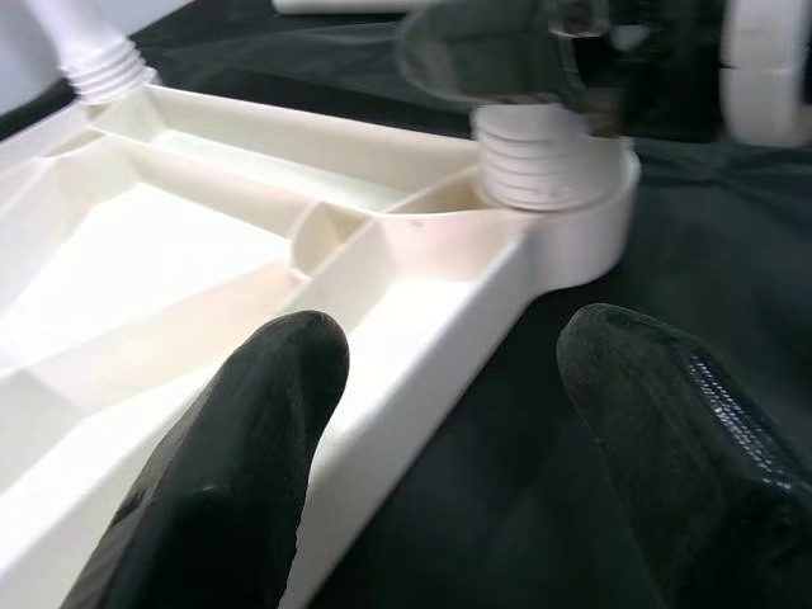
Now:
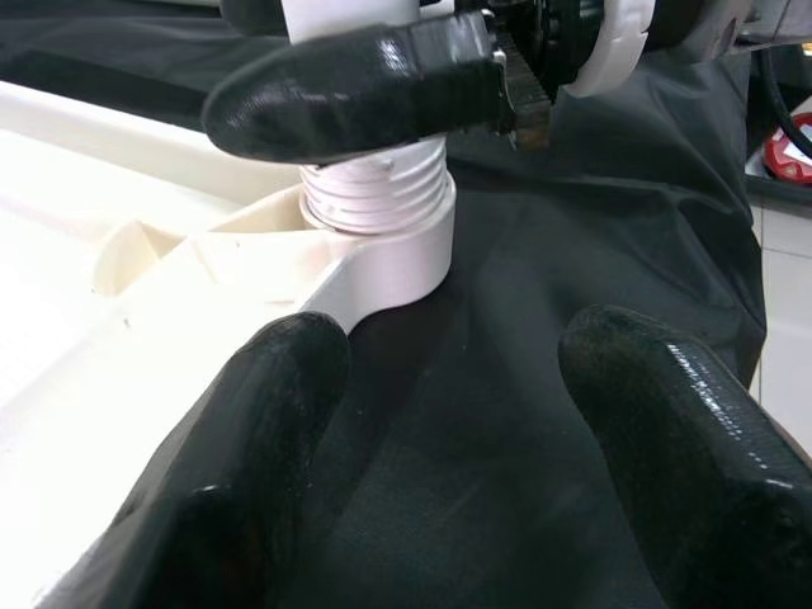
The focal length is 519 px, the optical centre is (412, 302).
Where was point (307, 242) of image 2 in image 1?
[483, 221]
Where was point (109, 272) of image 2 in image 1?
[302, 251]
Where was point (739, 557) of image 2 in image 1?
on the gripper
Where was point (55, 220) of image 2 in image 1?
[252, 208]
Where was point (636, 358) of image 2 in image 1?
on the gripper
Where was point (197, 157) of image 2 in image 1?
[371, 149]
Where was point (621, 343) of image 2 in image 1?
on the gripper
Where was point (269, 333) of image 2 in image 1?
on the gripper
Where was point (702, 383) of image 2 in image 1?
on the gripper
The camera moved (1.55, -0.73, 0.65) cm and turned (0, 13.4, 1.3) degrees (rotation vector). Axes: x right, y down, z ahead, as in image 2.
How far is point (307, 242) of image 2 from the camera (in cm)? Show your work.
Match in image 1: (483, 221)
Lens distortion: small
Without the rotation = (483, 221) rotated by (0, -13.4, -1.3) degrees = (359, 221)
Shift in x = 359 − 307 = 52 px
Pixels from centre = 359 − 412 = -53 px
Depth = (focal length × move right − pixels from centre × move ahead) / shift = (519 × 1.55 − (-53) × 0.65) / 52 = (804.45 − (-34.45)) / 52 = 838.9 / 52 = 16.1 cm
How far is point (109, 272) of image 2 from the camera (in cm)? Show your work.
Match in image 1: (302, 251)
Lens distortion: small
Without the rotation = (302, 251) rotated by (0, -13.4, -1.3) degrees = (165, 251)
Shift in x = 165 − 109 = 56 px
Pixels from centre = 165 − 412 = -247 px
Depth = (focal length × move right − pixels from centre × move ahead) / shift = (519 × 1.55 − (-247) × 0.65) / 56 = (804.45 − (-160.55)) / 56 = 965 / 56 = 17.2 cm
